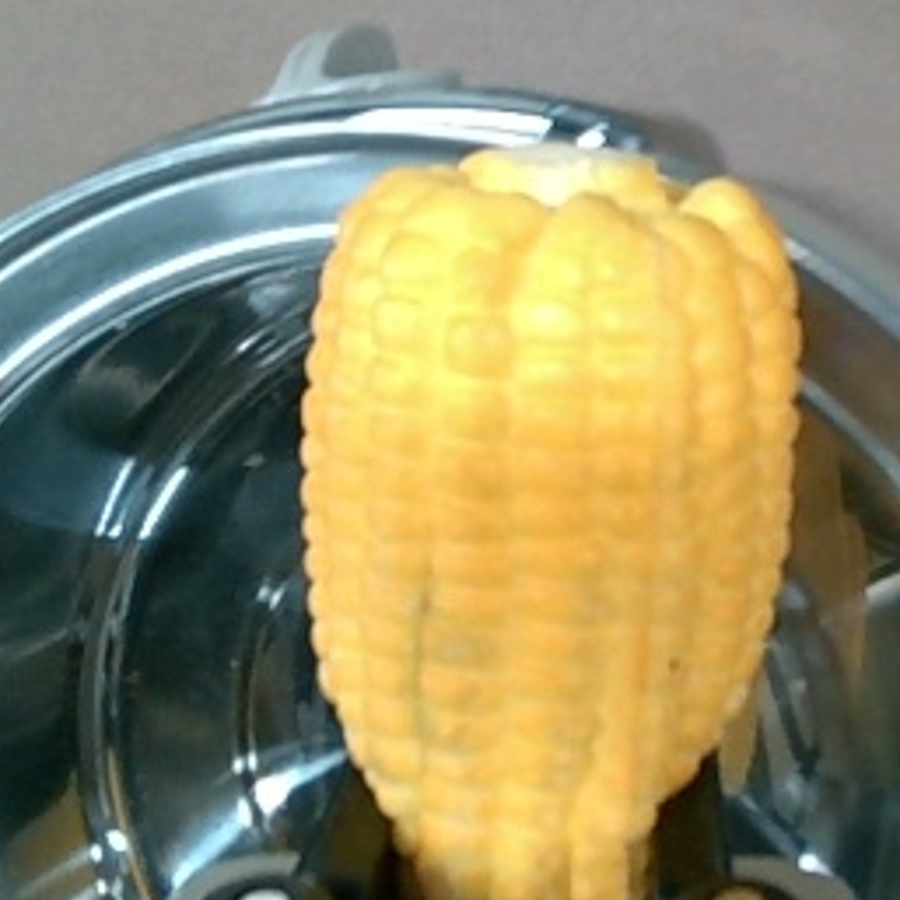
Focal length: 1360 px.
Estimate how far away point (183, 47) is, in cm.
34.8
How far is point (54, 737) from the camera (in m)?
0.266
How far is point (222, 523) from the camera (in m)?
0.279
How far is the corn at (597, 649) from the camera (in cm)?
13.2
